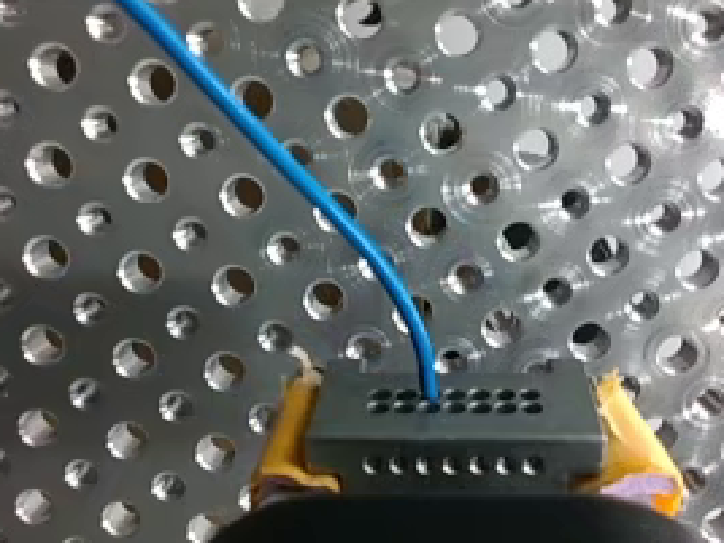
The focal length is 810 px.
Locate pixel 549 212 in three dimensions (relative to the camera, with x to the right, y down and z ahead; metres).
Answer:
(0.041, -0.013, 0.173)

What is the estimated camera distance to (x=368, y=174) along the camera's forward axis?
0.174 meters

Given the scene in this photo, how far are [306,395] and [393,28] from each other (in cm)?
8.2

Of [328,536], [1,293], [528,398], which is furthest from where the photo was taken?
[1,293]

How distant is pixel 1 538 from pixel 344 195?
11.7cm

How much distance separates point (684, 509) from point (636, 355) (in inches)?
1.62

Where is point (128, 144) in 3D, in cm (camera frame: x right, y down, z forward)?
(-4.9, -2.6, 17.7)

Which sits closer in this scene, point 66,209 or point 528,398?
point 528,398

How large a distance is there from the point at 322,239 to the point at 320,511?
0.340 ft

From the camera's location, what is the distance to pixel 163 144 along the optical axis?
0.176 meters

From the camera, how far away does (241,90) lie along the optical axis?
6.87 inches

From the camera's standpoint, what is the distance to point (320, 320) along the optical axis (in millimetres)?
183

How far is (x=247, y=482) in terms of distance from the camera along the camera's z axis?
0.193 meters

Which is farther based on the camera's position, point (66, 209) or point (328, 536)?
point (66, 209)

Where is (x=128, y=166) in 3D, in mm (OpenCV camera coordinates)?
(-49, -22, 178)

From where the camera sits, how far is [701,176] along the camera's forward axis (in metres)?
0.169

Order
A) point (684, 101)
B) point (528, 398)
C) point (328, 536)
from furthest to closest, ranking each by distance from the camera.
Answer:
point (684, 101) > point (528, 398) > point (328, 536)

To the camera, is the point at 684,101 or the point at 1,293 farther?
the point at 1,293

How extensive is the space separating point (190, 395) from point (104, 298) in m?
0.029

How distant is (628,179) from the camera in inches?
6.70

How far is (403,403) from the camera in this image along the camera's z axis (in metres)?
0.115

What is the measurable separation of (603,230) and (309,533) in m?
0.117

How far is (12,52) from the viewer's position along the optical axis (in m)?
0.174
